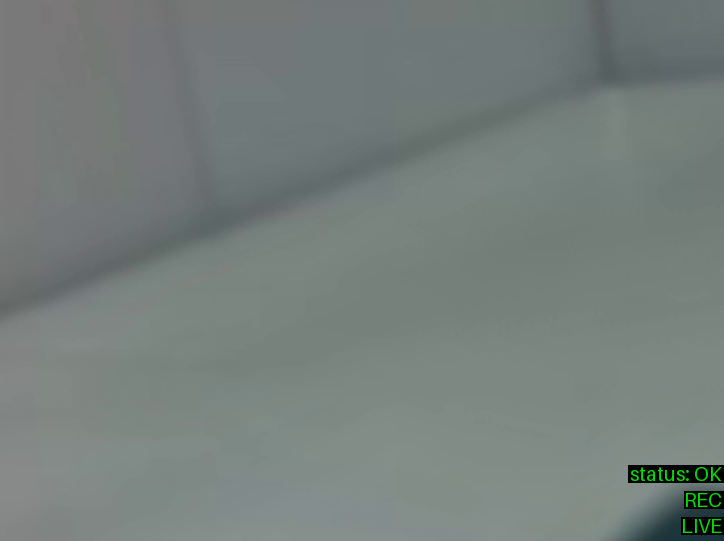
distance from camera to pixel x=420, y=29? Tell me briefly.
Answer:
About 1147 millimeters from the camera.
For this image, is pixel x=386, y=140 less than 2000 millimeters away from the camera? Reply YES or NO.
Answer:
YES
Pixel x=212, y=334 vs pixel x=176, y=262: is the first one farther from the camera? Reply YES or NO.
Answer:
NO
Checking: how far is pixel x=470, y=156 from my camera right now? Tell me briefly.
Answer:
Approximately 1122 millimeters.
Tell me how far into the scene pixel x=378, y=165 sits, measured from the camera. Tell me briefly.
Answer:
Roughly 1130 millimeters.
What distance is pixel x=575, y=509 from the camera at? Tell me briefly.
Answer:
453 millimeters.
